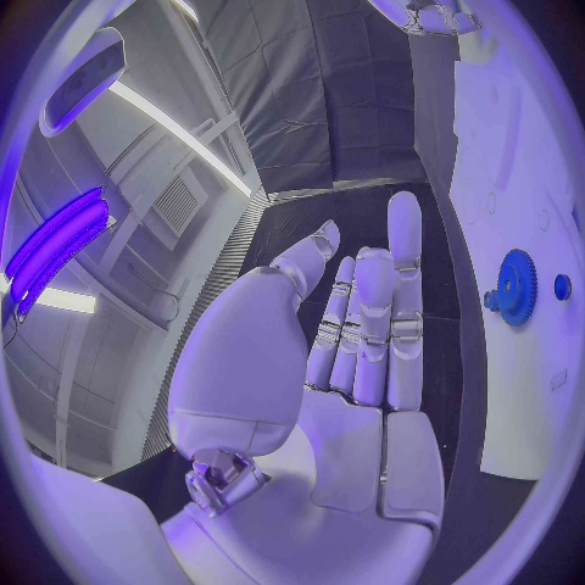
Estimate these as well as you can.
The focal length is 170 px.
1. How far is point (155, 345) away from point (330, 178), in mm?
Roughly 2093 mm.
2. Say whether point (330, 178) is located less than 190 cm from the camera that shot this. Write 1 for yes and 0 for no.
1
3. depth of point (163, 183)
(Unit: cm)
Roughly 134 cm.
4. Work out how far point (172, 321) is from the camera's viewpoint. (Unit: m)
Roughly 1.50 m.
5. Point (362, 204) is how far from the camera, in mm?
Roughly 1025 mm.
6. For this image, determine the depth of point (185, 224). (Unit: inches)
Roughly 71 in.
